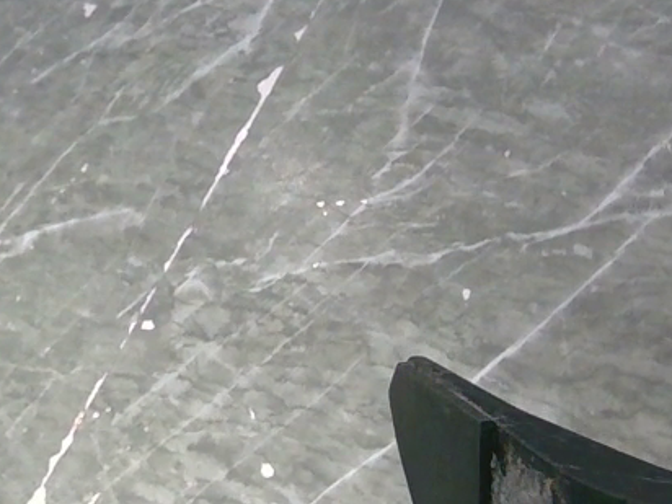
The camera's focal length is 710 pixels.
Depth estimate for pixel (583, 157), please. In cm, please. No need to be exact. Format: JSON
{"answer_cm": 36}
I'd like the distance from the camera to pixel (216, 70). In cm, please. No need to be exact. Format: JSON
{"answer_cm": 45}
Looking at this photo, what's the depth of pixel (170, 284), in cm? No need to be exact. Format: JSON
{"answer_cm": 41}
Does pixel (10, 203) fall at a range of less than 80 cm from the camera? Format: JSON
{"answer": true}
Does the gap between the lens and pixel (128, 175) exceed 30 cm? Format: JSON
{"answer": true}
